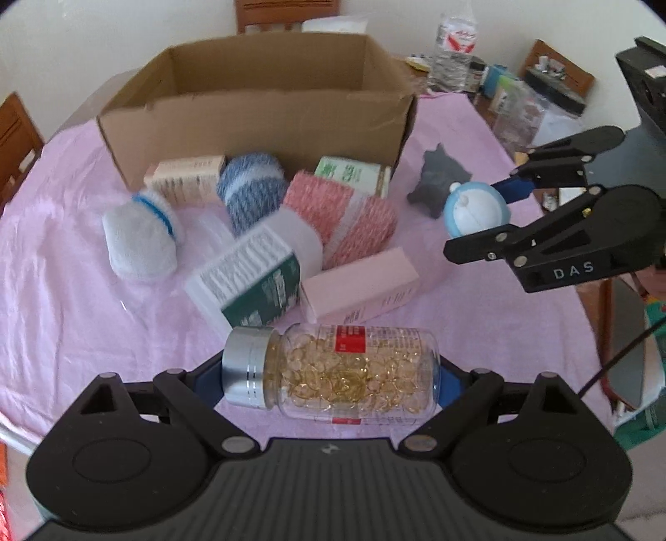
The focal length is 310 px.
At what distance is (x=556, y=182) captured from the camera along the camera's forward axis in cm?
16.8

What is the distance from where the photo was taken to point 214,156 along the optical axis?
26.0cm

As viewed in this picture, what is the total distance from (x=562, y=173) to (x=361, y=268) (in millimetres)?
158

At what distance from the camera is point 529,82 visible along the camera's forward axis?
263mm

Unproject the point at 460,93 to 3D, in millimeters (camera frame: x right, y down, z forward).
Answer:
(231, -329, 439)

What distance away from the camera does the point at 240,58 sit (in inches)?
13.62

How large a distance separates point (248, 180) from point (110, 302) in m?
0.161

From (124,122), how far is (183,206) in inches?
4.15

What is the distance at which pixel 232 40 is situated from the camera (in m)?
0.319

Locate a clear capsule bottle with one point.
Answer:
(333, 372)

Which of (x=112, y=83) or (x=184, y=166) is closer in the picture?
(x=184, y=166)

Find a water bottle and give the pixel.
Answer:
(456, 45)

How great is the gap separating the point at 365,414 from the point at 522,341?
0.632ft

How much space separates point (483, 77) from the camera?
1.555 feet

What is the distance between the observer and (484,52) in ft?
3.166

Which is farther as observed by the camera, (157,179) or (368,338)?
(157,179)

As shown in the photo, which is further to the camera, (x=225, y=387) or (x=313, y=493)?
(x=225, y=387)

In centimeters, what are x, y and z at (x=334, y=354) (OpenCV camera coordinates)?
(0.1, 2.8, 11.2)

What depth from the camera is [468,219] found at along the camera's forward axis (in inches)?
7.01
